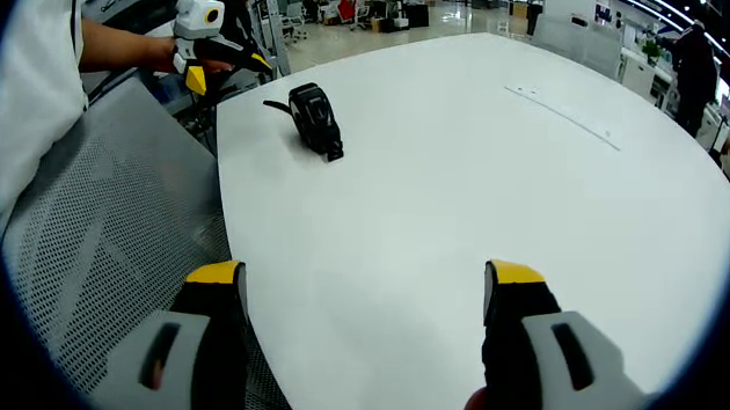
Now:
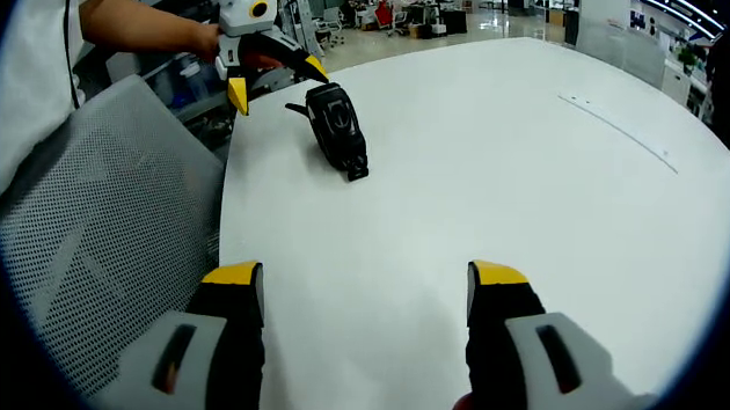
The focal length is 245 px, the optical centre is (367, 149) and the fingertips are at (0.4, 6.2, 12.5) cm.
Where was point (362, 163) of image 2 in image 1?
[338, 147]
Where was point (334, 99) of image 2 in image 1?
[314, 96]
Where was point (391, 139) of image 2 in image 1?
[362, 129]
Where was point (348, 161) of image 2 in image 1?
[326, 146]
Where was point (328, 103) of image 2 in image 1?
[309, 100]
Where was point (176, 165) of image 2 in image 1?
[179, 159]
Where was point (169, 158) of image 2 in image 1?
[169, 154]
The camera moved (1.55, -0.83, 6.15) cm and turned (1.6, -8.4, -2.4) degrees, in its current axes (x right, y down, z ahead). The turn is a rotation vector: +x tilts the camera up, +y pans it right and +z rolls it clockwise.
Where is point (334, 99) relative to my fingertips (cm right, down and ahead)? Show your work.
Same point in image 1: (314, 96)
Lens distortion: small
Corrected for the turn = (314, 96) rotated by (-1.6, 8.4, 2.4) degrees = (353, 103)
Shift in x = 353 - 334 = 19 px
Pixels from centre = 353 - 367 = -14 px
Depth = (focal length × move right - pixels from centre × move ahead) / shift = (245 × 1.55 - (-14) × 6.15) / 19 = (379.75 - (-86.1)) / 19 = 465.85 / 19 = 24.5 cm
Right of the camera ≈ -3.3 cm
Down from the camera ≈ -5.2 cm
From the fingertips = (right, down, depth) - fingertips = (-3.3, -5.2, 24.5) - (0.4, 6.2, 12.5) = (-3.7, -11.4, 12.0) cm
If I closed now, would that point be between the fingertips? no
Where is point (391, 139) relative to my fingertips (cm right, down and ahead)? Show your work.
Same point in image 1: (362, 129)
Lens distortion: small
Corrected for the turn = (362, 129) rotated by (-1.6, 8.4, 2.4) degrees = (399, 136)
Shift in x = 399 - 391 = 8 px, too small to triangulate
Estimated depth ≈ 31.0 cm
Right of the camera = (x - centre x) × depth / focal length = (391 - 367) × 31.0 / 245 = 3.0 cm
Down from the camera = (y - centre y) × depth / focal length = (139 - 149) × 31.0 / 245 = -1.3 cm
From the fingertips = (right, down, depth) - fingertips = (3.0, -1.3, 31.0) - (0.4, 6.2, 12.5) = (2.6, -7.5, 18.5) cm
If I closed now, would that point be between the fingertips? no
